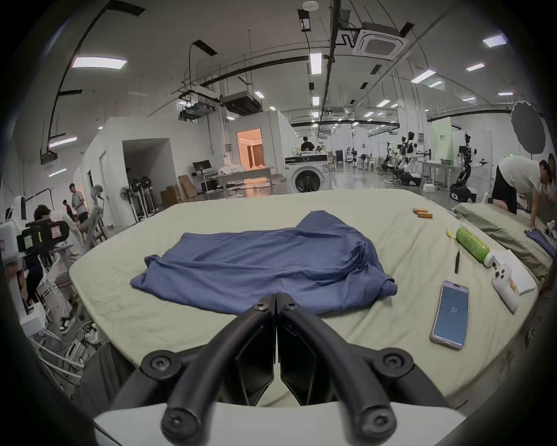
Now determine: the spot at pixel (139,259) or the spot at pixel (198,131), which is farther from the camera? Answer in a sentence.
Of the spot at pixel (139,259) and the spot at pixel (198,131), the more remote from the camera is the spot at pixel (198,131).
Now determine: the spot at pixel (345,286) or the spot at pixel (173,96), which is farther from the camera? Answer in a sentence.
Of the spot at pixel (345,286) and the spot at pixel (173,96), the more remote from the camera is the spot at pixel (173,96).
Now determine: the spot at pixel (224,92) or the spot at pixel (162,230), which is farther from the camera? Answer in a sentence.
Of the spot at pixel (224,92) and the spot at pixel (162,230), the more remote from the camera is the spot at pixel (224,92).
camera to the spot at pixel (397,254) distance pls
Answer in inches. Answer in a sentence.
The estimated depth of the spot at pixel (397,254) from the camera is 14.1 inches.
